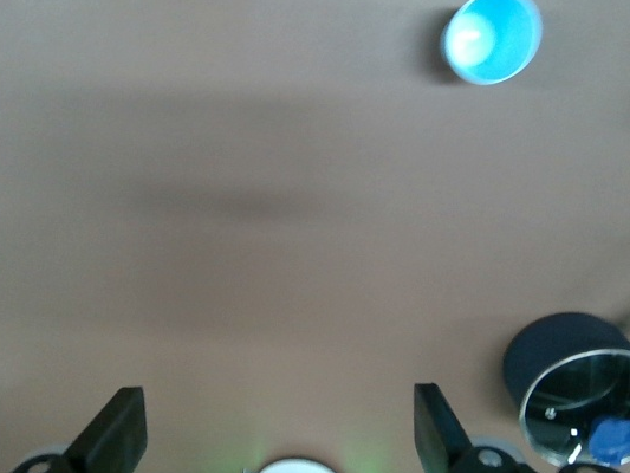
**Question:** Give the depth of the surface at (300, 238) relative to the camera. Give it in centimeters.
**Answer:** Its depth is about 56.9 centimeters.

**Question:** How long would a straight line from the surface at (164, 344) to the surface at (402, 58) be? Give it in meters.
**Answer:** My estimate is 0.485 meters.

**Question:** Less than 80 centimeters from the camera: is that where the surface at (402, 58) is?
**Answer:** yep

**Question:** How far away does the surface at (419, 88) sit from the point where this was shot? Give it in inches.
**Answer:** I'd say 19.5 inches.

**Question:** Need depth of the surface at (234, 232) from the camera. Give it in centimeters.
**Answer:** The surface at (234, 232) sits about 57.2 centimeters away.

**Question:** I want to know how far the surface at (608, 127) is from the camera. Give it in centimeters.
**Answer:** About 49.6 centimeters from the camera.

